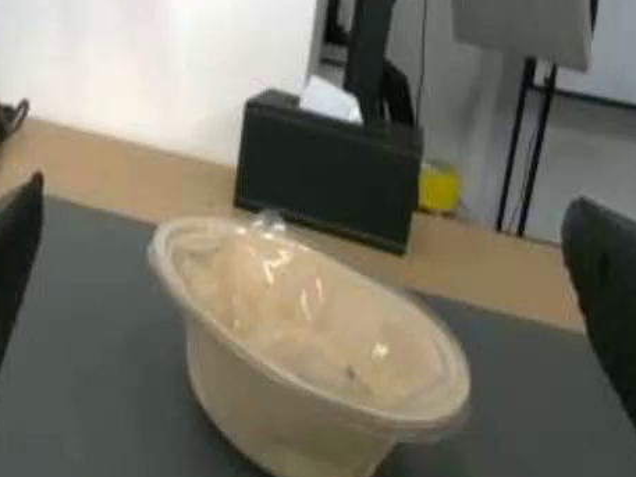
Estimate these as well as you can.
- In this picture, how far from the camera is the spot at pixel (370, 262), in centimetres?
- 71 cm
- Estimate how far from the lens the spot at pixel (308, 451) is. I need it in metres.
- 0.34 m
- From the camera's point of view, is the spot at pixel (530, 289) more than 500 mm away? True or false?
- true
